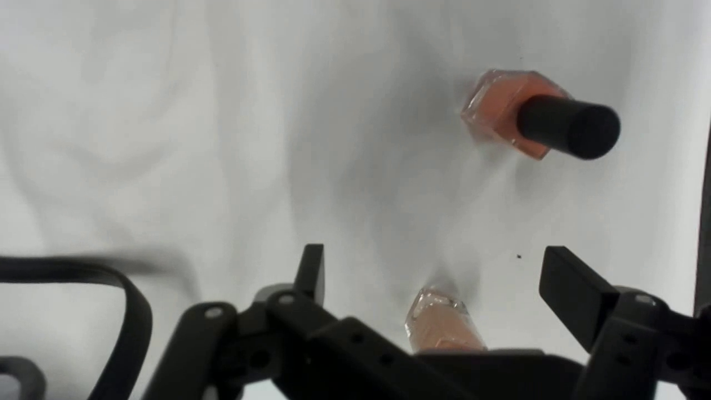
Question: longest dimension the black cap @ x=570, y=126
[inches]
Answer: ~1.5 inches

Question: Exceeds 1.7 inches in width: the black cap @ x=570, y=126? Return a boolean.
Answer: false

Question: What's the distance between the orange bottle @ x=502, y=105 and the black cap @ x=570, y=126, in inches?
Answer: ~1.6 inches

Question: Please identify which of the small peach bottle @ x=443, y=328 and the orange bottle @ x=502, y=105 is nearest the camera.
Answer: the orange bottle

